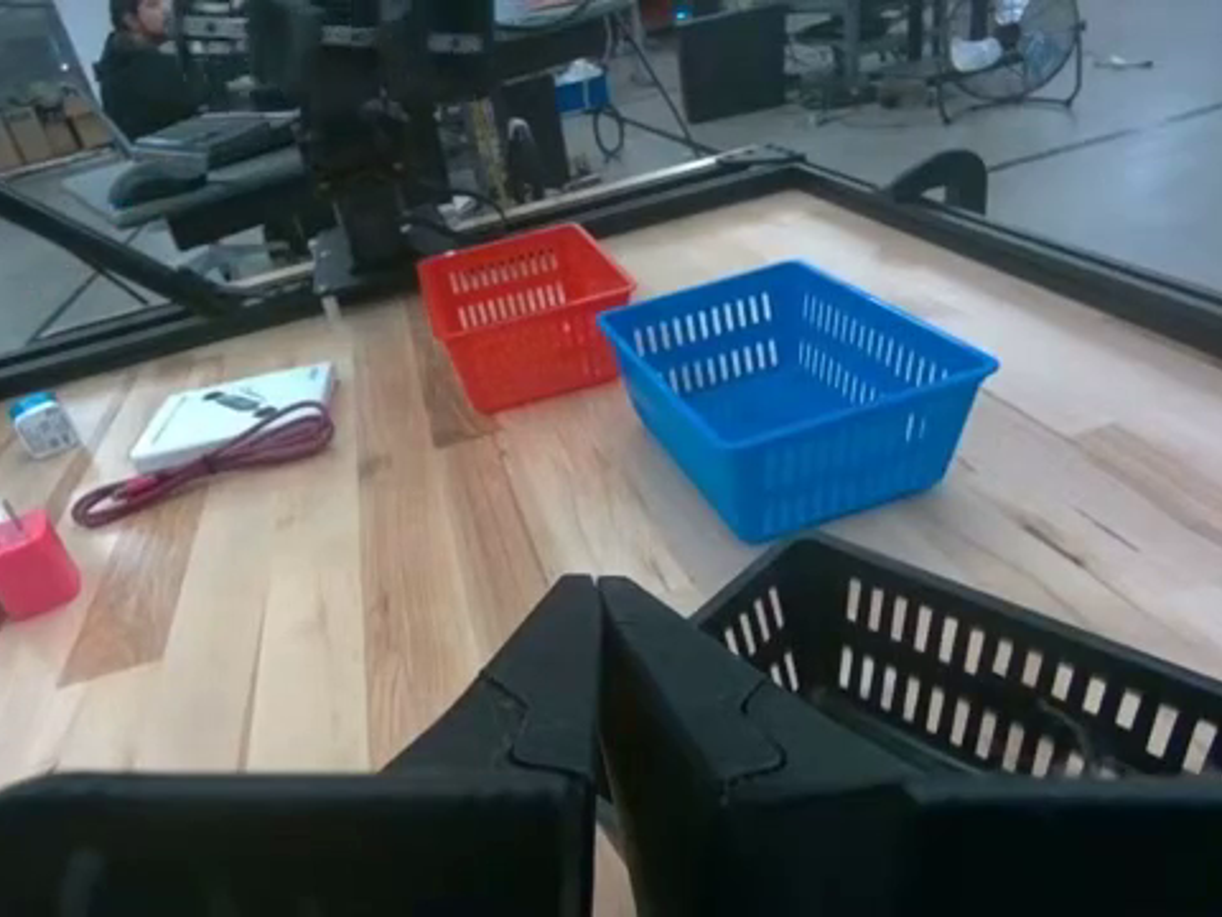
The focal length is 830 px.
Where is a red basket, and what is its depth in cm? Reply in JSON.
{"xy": [518, 291], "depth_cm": 58.6}
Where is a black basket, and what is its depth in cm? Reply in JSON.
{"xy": [986, 689], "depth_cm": 21.9}
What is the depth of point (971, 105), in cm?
382.8
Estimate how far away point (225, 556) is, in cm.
41.0
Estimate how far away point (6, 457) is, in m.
0.580
